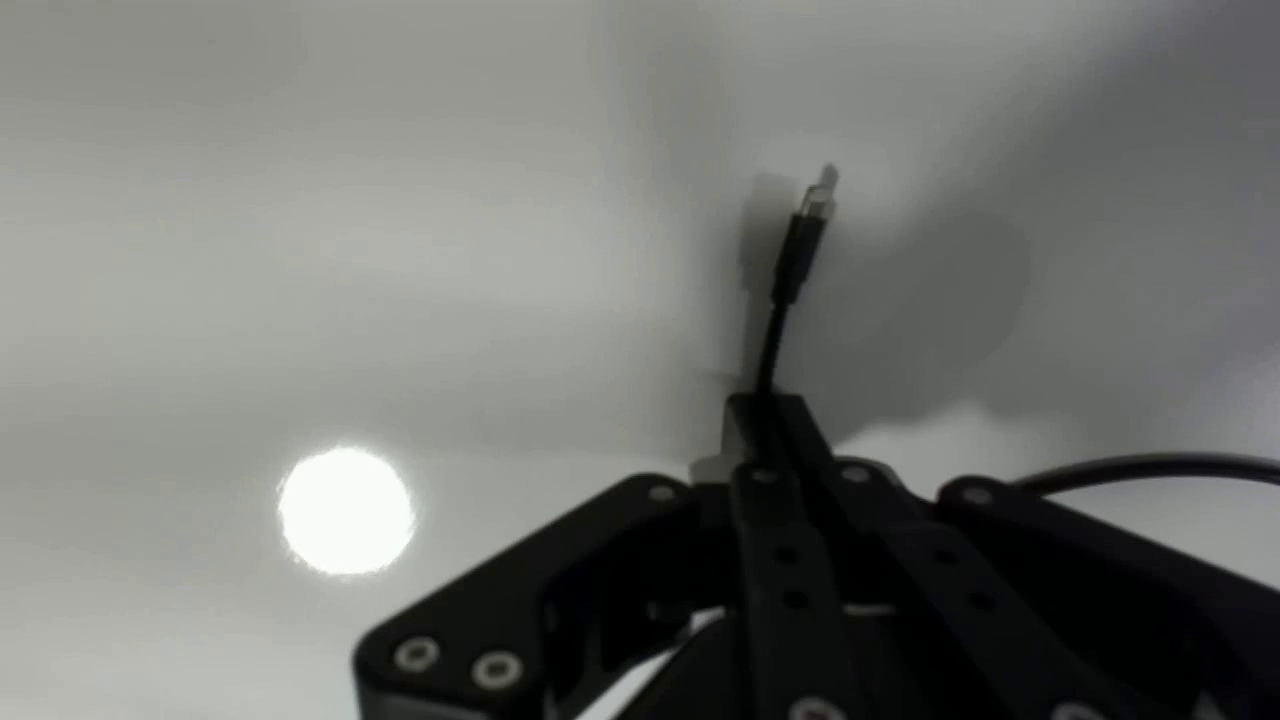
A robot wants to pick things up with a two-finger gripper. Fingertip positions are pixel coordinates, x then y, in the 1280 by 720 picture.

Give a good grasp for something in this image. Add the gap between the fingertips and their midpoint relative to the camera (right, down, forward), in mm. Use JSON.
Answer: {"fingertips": [[722, 261], [847, 300]], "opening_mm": 30, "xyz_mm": [33, -19, 167]}

